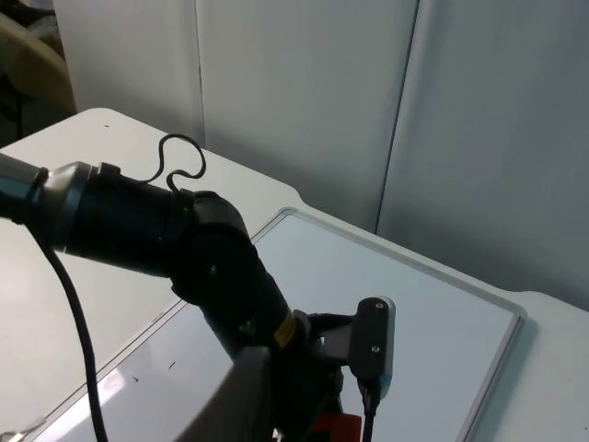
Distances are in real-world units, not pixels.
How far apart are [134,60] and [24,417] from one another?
0.731m

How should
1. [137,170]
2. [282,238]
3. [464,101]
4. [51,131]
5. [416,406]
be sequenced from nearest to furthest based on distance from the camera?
1. [416,406]
2. [464,101]
3. [282,238]
4. [137,170]
5. [51,131]

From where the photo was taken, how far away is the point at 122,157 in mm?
997

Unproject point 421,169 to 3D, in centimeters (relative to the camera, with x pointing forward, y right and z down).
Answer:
(83.8, 19.2, -10.1)

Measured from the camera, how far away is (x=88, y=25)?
1122mm

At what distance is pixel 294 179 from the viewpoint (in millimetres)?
1009

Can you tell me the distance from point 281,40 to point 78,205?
642mm

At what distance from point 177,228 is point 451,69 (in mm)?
534

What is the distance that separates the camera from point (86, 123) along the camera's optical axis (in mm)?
1081

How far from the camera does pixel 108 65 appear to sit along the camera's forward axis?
1154 millimetres

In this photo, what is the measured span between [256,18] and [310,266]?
0.398 m

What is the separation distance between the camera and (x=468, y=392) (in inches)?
25.45

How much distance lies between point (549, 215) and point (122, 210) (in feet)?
2.057

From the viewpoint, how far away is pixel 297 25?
837mm

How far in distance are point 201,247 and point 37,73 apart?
1791 millimetres

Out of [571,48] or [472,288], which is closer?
[571,48]

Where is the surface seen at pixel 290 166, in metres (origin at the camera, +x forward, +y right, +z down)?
(0.997, -0.005, -0.127)

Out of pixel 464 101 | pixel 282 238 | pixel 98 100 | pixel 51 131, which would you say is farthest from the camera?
pixel 98 100

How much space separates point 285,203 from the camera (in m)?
0.919

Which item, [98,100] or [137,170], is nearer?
[137,170]

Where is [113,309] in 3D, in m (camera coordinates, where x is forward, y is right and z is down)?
(0.722, -0.230, 0.093)

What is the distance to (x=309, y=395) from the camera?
410 millimetres

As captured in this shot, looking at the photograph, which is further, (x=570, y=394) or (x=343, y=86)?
(x=343, y=86)
